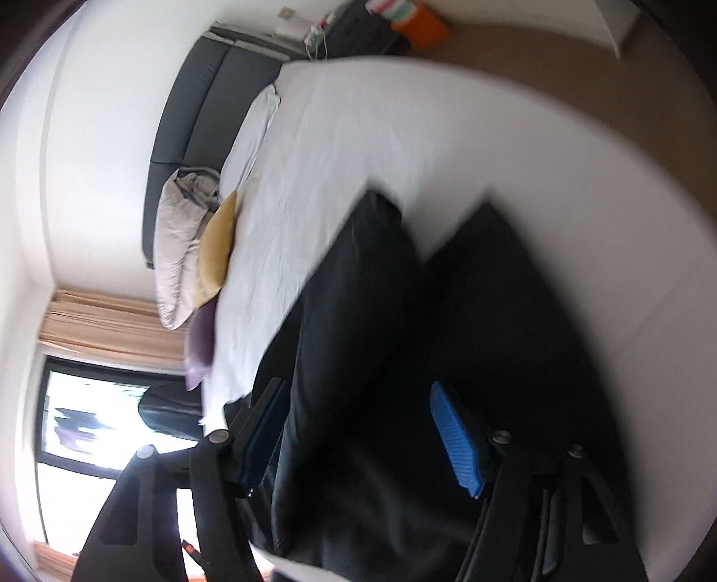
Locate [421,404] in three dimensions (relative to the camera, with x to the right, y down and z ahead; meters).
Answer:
(0.033, 0.047, 0.129)

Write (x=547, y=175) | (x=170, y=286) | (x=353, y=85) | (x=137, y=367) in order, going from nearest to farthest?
(x=547, y=175), (x=353, y=85), (x=170, y=286), (x=137, y=367)

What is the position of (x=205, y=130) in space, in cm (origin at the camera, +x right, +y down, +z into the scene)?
(-85.7, -101.4, 114.4)

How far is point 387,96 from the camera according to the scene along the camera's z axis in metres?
0.202

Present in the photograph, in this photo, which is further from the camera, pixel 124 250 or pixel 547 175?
pixel 124 250

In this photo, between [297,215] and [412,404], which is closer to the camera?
[412,404]

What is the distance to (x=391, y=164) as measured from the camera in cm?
18.4

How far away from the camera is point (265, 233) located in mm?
474

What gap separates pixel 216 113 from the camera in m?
1.095

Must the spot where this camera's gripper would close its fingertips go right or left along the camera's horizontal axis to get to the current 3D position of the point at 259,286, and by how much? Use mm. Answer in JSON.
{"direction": "left", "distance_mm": 164}

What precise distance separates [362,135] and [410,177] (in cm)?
10.7

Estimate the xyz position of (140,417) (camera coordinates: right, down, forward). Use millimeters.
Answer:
(-1618, 807, 1467)

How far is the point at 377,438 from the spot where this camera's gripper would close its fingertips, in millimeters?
42

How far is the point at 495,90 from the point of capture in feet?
0.361

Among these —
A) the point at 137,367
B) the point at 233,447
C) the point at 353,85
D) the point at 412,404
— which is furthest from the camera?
the point at 137,367

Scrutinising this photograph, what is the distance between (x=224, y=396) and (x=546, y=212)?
2.500 feet

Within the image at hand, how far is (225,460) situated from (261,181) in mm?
721

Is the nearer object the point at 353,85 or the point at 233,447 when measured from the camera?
the point at 233,447

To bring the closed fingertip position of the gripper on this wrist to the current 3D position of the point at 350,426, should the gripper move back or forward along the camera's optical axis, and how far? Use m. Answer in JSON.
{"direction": "forward", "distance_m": 0.032}

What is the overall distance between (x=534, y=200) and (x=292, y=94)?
854 mm

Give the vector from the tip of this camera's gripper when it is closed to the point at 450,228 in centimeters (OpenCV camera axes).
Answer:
(4.8, -7.8, 0.4)

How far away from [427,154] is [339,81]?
0.312m

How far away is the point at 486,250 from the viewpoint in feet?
0.370

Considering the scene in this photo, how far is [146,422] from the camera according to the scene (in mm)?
1478

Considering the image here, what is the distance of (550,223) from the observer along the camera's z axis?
88 millimetres

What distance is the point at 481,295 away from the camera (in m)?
0.112

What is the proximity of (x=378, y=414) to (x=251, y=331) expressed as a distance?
355 millimetres
